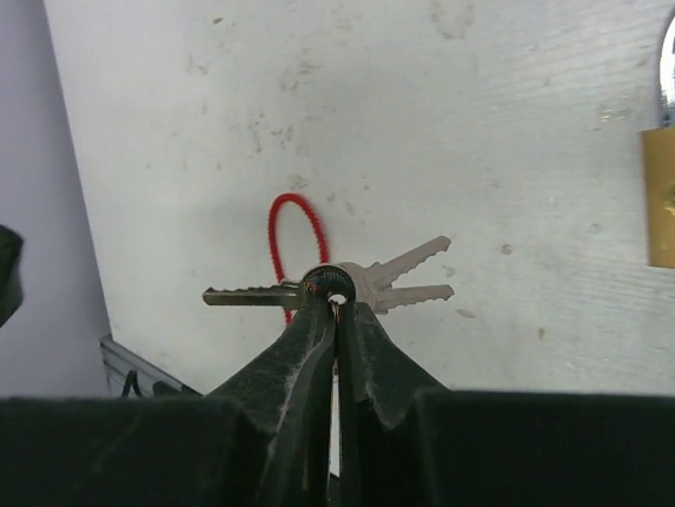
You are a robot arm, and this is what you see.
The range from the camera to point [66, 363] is 74.2 cm.
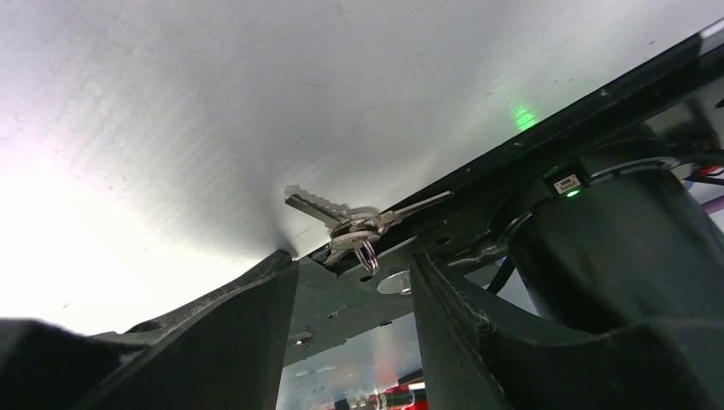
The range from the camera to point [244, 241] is 13.5 cm.
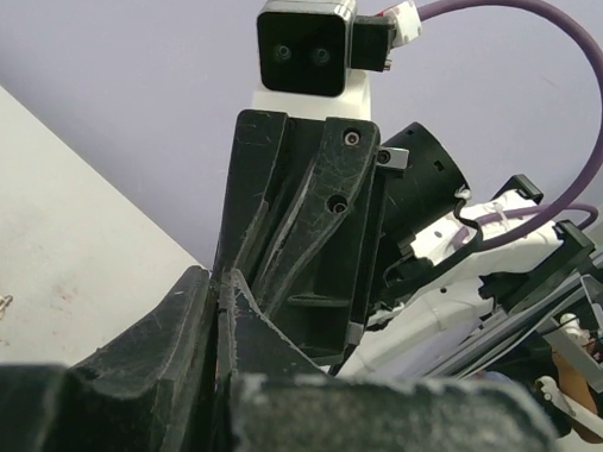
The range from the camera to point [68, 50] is 78.0 cm.
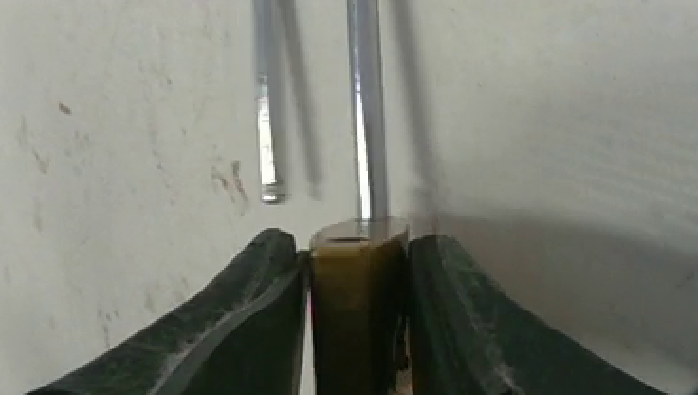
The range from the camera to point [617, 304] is 14.9 cm.
